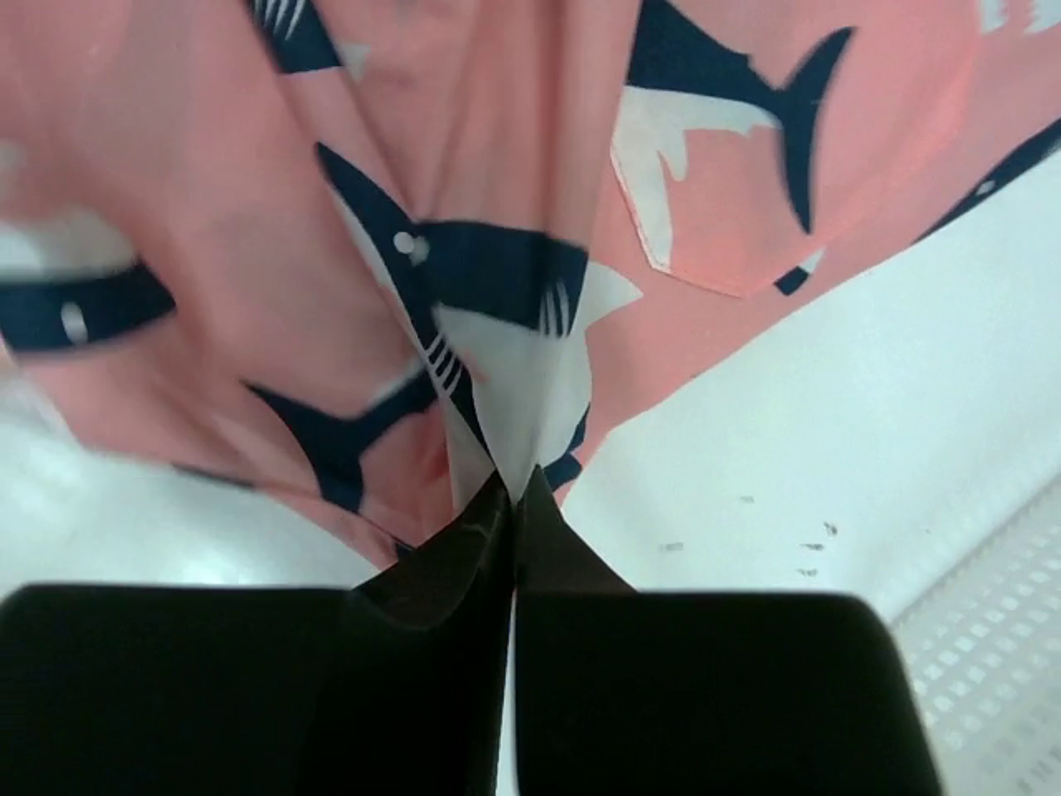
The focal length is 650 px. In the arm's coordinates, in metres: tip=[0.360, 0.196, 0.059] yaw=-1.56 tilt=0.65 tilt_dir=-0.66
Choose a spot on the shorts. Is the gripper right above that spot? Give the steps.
Shorts: at (481, 199)
Going straight down, the gripper lands at: (470, 425)
Gap right in the image: about 0.009 m
Gap up in the image: about 0.059 m
Image right, in the arm's axes = (cos(yaw), sin(yaw)) = (cos(-1.56), sin(-1.56)) = (0.011, -1.000)
Image up, in the arm's axes = (-sin(yaw), cos(yaw)) = (1.000, 0.011)
Move = gap right * image right + gap up * image up = 0.009 * (0.011, -1.000) + 0.059 * (1.000, 0.011) = (0.059, -0.008) m
Target = tip + move = (0.360, 0.196) + (0.059, -0.008) = (0.419, 0.188) m
Distance to move = sqrt(0.059^2 + (-0.008)^2) = 0.060 m
Lined up (within 0.02 m)? 0.060 >= 0.02, so no
